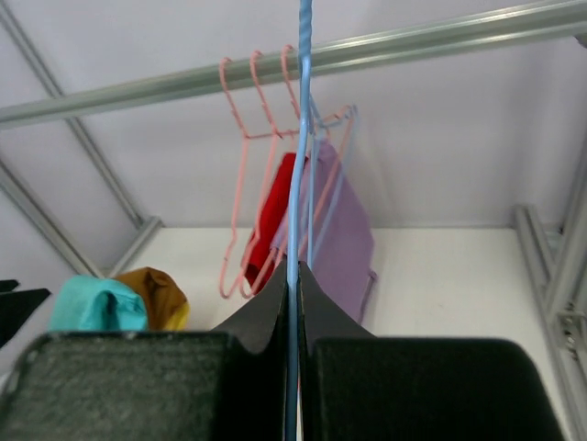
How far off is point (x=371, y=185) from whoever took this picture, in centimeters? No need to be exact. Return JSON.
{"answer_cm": 85}

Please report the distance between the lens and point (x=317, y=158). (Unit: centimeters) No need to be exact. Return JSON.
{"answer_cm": 60}

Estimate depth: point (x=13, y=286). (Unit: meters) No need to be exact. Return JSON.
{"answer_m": 0.52}

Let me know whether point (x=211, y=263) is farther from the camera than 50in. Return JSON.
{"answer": false}

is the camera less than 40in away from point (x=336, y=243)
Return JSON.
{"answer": true}

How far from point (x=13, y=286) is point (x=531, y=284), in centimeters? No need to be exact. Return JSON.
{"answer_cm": 86}

